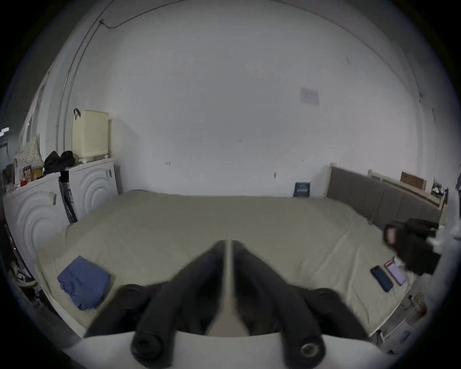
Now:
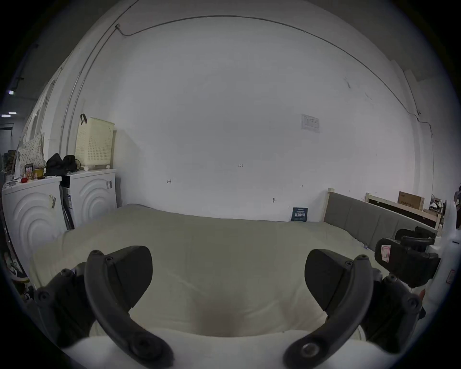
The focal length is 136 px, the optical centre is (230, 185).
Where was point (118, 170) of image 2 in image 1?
[117, 158]
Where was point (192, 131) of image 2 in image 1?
[188, 110]
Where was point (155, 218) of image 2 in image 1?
[157, 201]
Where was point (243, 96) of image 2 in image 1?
[238, 72]
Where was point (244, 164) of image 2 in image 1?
[243, 139]
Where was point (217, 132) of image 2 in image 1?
[213, 109]
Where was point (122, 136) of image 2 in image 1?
[117, 124]
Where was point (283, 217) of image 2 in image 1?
[285, 192]
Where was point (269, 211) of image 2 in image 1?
[271, 186]
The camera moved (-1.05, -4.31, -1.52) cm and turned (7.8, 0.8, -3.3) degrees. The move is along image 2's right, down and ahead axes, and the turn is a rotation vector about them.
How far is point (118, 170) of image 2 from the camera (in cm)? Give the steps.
Match in image 1: (117, 158)
Lens distortion: too large to triangulate
Estimated depth ≈ 115.8 cm
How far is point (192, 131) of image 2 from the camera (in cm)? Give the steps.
Match in image 1: (188, 110)
Lens distortion: too large to triangulate
Estimated depth ≈ 112.1 cm
